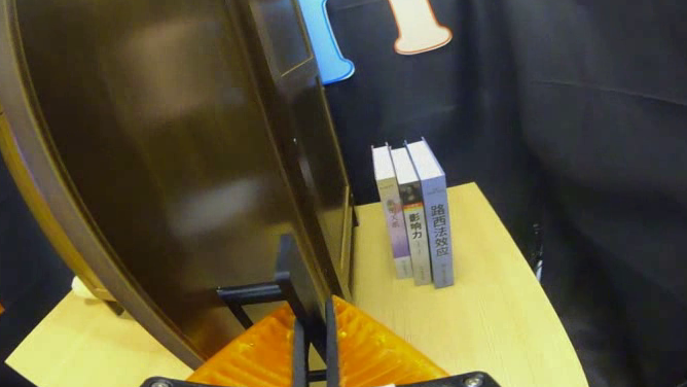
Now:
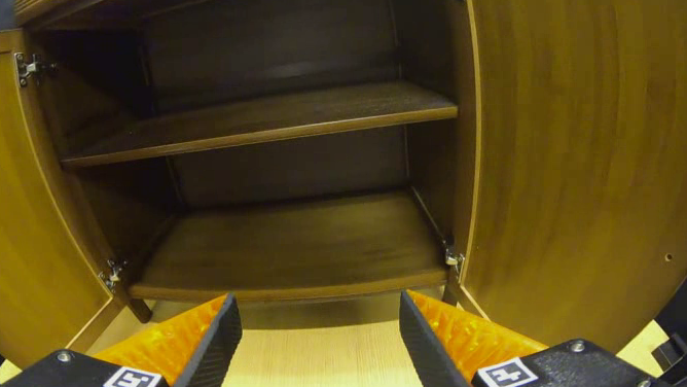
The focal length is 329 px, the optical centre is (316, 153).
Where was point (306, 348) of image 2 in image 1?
hidden
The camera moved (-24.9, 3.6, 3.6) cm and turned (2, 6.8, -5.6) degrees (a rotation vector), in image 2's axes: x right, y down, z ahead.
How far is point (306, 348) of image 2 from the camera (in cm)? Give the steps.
Match in image 1: hidden, so can't triangulate
Estimated depth ≈ 43.4 cm
